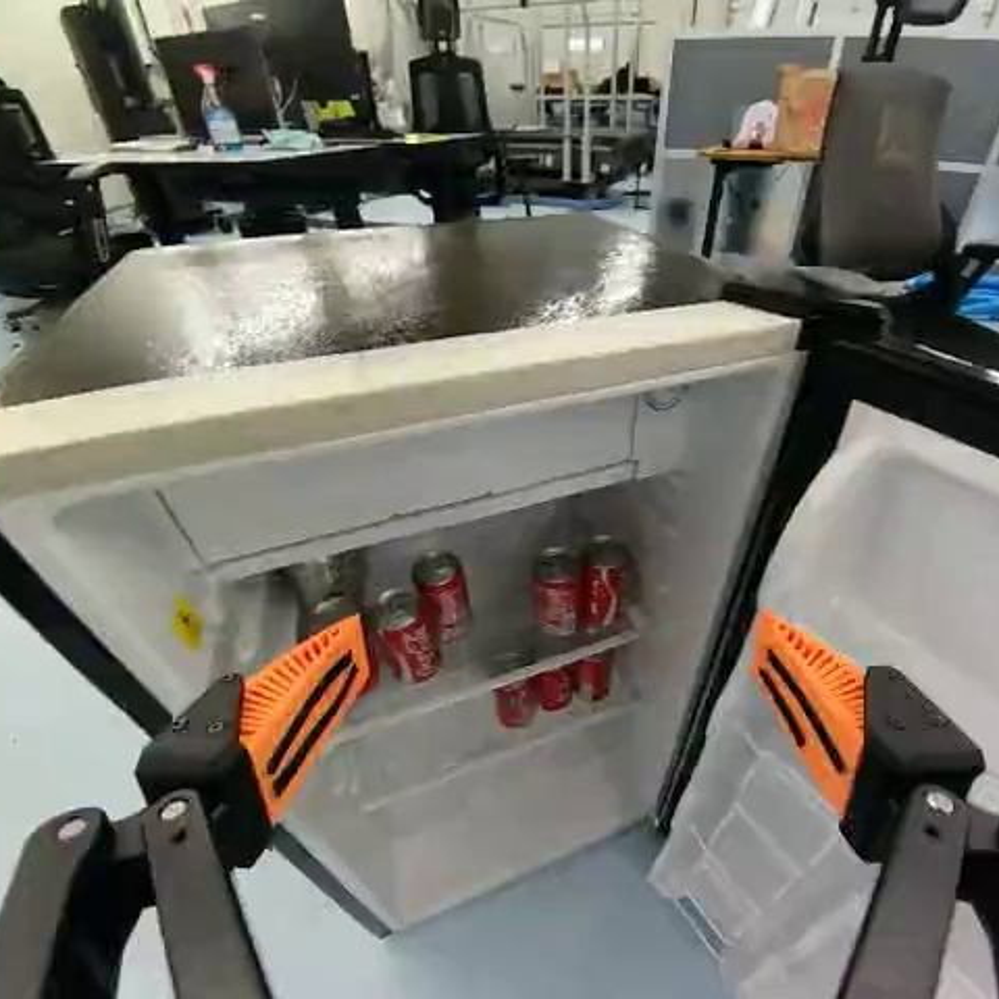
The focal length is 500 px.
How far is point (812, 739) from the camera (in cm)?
13.9
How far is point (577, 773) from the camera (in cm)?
83.3
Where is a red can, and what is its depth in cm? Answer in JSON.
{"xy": [402, 629], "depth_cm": 49.5}
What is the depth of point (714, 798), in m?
0.47
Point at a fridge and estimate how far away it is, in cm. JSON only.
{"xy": [989, 535], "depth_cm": 25.9}
